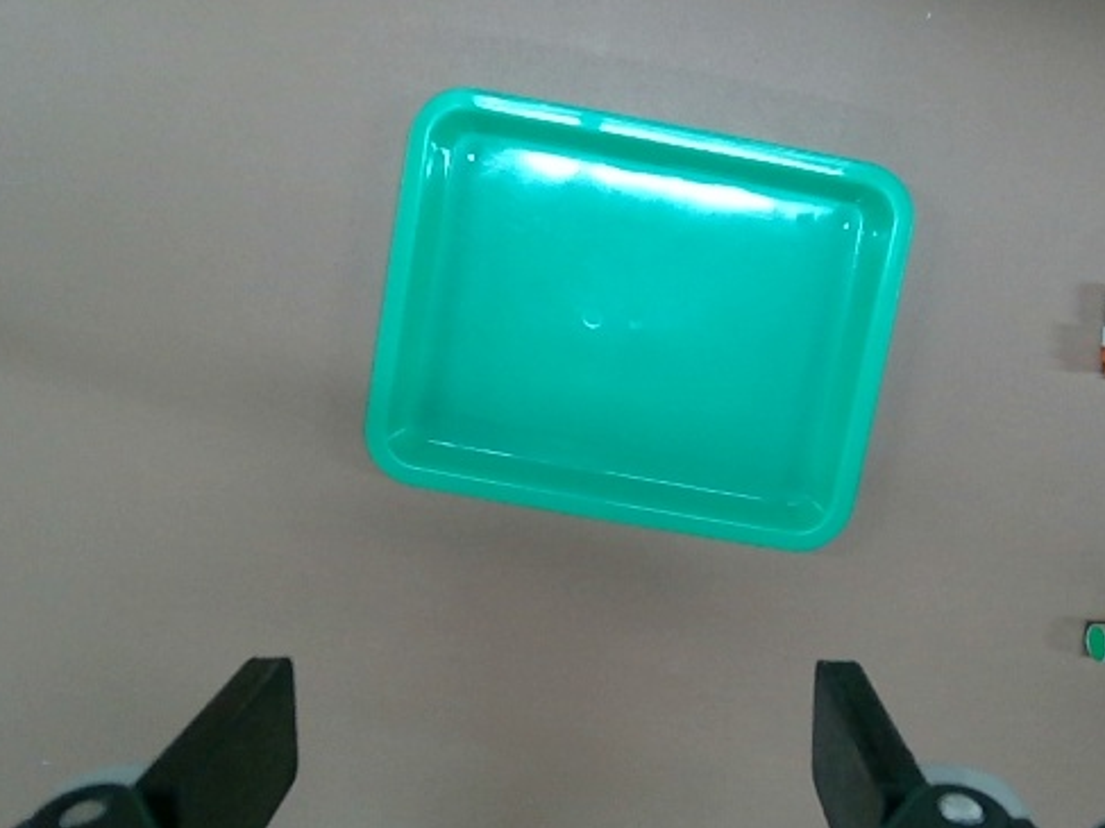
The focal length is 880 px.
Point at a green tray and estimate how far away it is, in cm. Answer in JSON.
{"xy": [629, 509], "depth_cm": 59.4}
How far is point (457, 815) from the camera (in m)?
0.65
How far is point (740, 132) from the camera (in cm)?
59.4
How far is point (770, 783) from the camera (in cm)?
64.8
